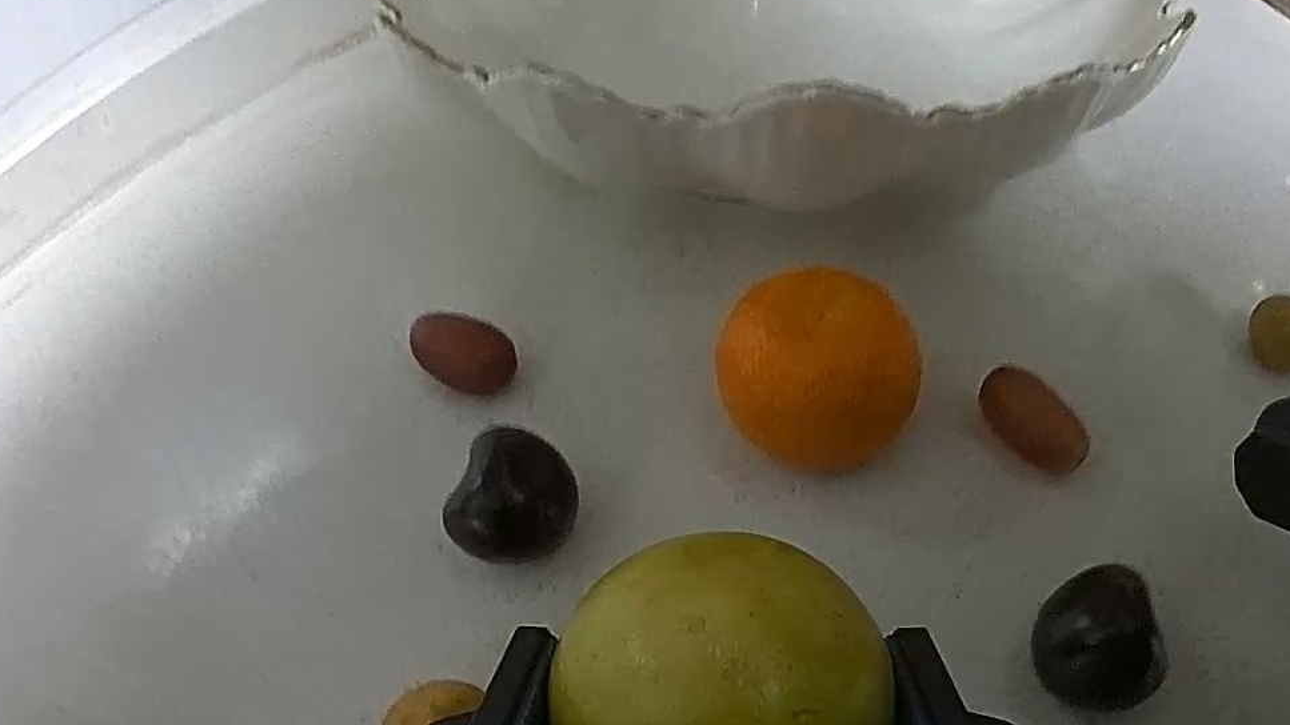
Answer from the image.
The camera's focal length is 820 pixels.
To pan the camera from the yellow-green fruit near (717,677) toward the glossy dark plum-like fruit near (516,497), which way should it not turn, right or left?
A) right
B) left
A
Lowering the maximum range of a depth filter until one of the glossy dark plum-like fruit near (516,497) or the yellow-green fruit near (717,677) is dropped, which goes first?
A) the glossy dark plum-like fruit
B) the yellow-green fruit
A
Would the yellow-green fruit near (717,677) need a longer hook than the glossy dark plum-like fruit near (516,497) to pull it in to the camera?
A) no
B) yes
A
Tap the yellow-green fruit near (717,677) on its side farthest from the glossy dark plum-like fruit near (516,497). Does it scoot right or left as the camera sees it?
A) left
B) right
A
